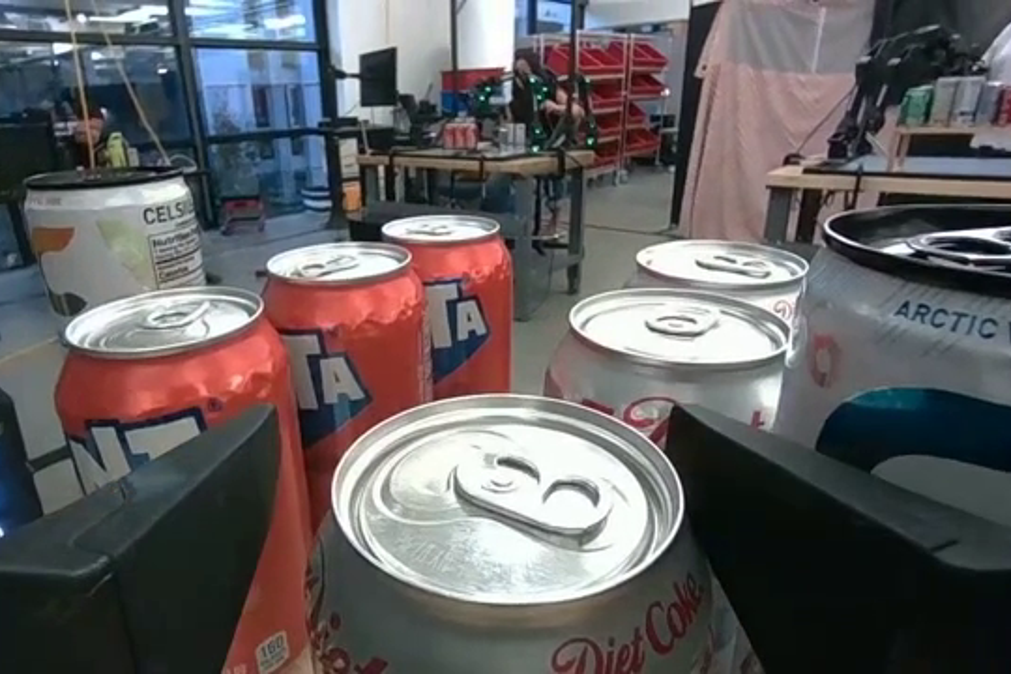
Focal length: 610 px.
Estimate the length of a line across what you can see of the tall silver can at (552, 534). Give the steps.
True size ≈ 5.7 cm
Opposite edges: (321, 534), (688, 534)
Apparent size = 688 − 321 = 367 px
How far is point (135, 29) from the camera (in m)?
4.003
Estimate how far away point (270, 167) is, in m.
4.940
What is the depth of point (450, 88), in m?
3.759
